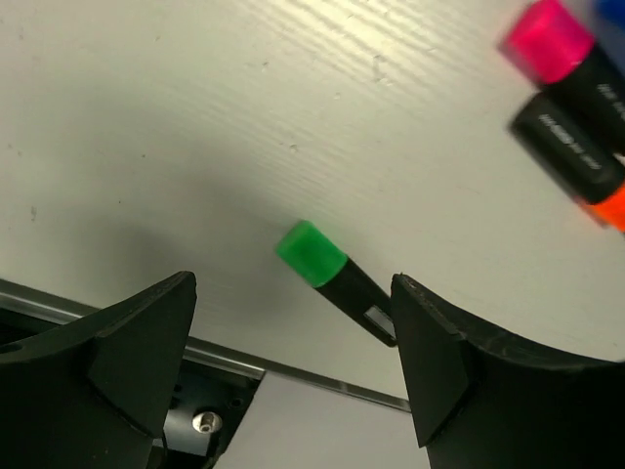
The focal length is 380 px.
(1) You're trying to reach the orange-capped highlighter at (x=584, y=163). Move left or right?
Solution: The answer is right.
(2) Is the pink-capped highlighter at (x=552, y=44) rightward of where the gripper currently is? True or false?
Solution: True
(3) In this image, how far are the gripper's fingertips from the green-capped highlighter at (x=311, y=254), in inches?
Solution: My estimate: 2.5 inches.
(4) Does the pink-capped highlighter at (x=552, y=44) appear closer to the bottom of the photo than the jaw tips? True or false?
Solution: False.
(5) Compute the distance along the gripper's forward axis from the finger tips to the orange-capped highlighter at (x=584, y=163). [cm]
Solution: Close to 8.3 centimeters.
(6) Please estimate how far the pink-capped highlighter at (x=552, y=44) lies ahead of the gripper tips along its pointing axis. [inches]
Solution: That'd be 4.1 inches.
